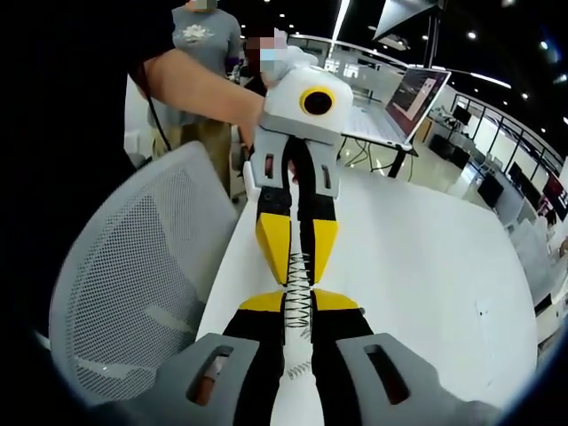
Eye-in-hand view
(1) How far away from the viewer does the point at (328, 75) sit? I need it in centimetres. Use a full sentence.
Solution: The depth of the point at (328, 75) is 12.6 centimetres.
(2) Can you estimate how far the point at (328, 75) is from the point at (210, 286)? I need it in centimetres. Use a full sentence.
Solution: From the point at (210, 286) to the point at (328, 75) it is 32.6 centimetres.
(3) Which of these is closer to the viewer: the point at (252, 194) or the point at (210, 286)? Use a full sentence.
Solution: Between the point at (210, 286) and the point at (252, 194), the nearer to the camera turns out to be the point at (252, 194).
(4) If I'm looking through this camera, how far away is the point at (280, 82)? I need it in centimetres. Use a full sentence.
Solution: The estimated depth of the point at (280, 82) from the camera is 12.8 centimetres.
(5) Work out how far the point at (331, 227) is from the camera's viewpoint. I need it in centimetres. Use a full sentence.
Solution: The distance from the camera to the point at (331, 227) is 14.1 centimetres.
